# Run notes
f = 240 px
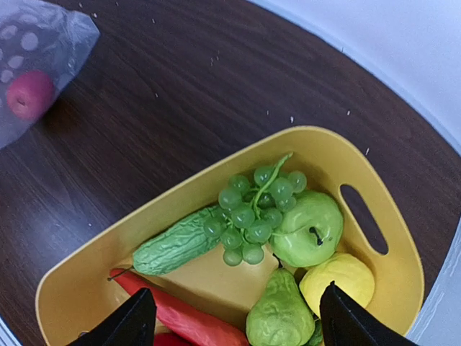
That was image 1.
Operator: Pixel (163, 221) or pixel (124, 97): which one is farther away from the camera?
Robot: pixel (124, 97)
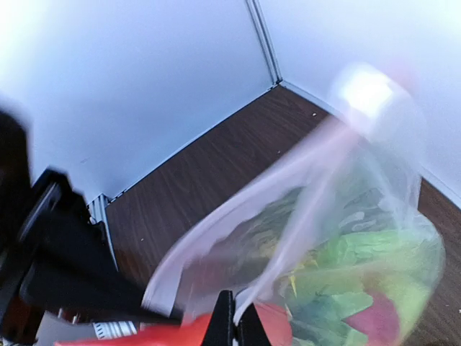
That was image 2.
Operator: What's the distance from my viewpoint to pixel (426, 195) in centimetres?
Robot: 39.4cm
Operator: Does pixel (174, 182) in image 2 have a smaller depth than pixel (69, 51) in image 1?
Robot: no
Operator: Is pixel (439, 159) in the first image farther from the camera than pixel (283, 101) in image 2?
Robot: no
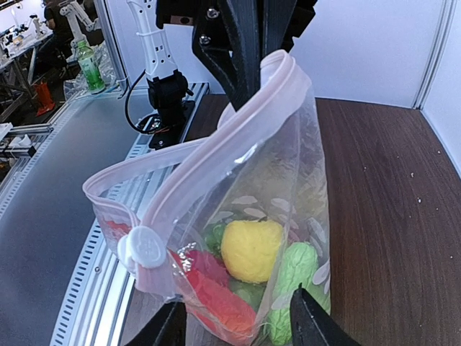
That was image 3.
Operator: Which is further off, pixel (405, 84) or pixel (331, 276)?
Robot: pixel (405, 84)
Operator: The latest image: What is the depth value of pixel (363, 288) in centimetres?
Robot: 31.1cm
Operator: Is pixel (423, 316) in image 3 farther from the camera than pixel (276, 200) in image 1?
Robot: yes
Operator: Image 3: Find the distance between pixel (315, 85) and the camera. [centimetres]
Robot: 67.7cm
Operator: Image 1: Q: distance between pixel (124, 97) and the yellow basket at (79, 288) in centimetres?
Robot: 24.8cm
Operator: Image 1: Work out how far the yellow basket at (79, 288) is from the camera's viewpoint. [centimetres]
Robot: 19.7cm
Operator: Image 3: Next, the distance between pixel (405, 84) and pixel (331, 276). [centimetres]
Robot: 66.2cm
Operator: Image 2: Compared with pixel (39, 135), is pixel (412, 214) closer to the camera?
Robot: yes
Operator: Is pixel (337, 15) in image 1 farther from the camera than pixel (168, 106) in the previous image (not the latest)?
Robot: no
